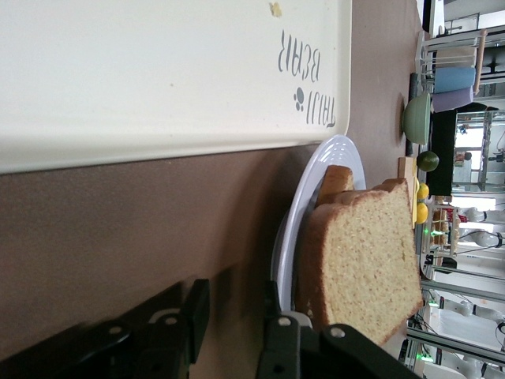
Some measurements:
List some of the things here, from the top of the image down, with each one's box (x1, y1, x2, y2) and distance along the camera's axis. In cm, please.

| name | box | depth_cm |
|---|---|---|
| white dish rack | [415, 29, 488, 95] | 98.2 |
| green bowl | [402, 93, 431, 145] | 78.0 |
| white plate | [271, 135, 366, 311] | 25.3 |
| green avocado | [417, 151, 440, 172] | 97.2 |
| wooden cutting board | [398, 156, 417, 225] | 85.0 |
| bread slice | [316, 165, 354, 207] | 22.9 |
| bread slice | [296, 178, 422, 345] | 19.9 |
| yellow lemon | [417, 183, 429, 200] | 110.8 |

